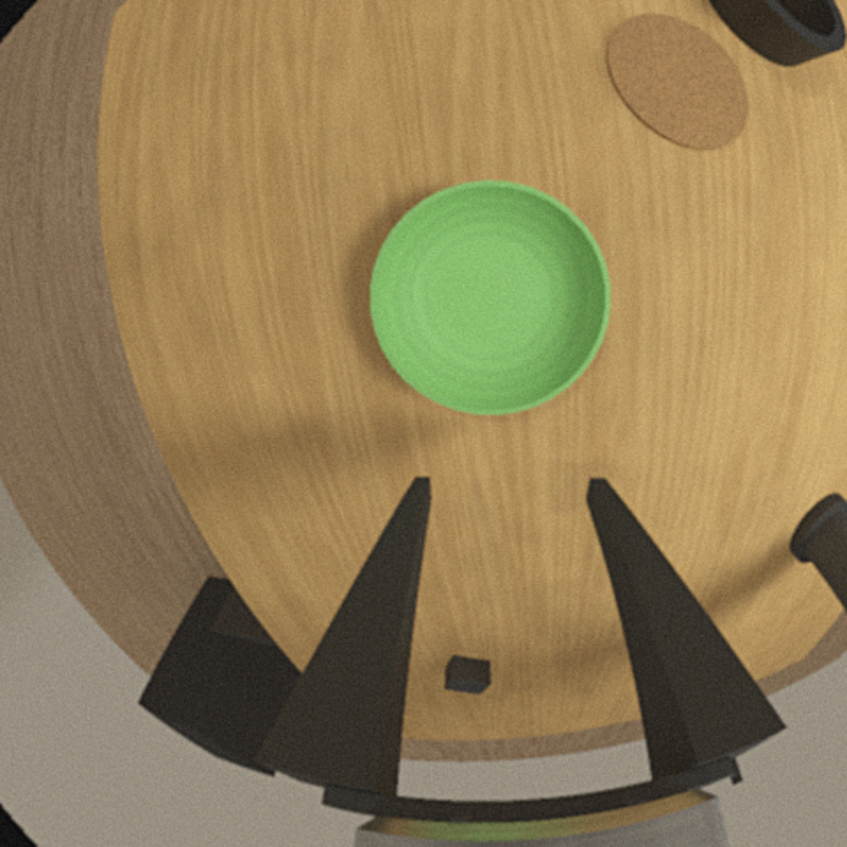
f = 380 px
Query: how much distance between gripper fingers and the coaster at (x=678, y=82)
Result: ~0.26 m.
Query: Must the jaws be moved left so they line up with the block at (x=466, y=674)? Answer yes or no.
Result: Yes.
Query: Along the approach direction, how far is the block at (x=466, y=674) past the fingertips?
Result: ~0.05 m.
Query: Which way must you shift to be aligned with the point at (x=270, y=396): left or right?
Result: Left.
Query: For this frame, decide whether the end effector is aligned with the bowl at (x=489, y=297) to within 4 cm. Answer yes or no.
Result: No.
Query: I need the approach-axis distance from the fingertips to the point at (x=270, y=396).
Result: ~0.08 m.
